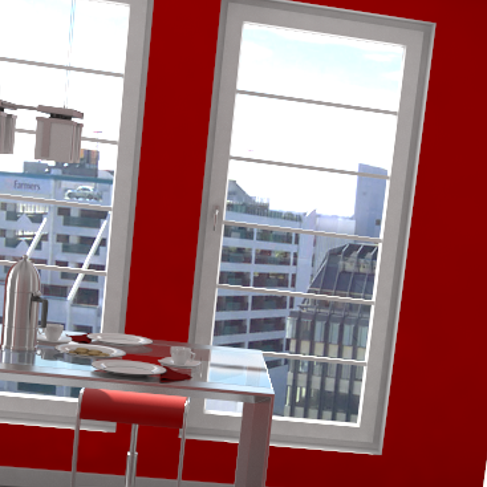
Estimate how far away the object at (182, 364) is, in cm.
364.1
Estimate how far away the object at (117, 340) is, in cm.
392.7
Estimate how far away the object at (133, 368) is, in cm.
343.4
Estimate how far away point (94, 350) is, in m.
3.625
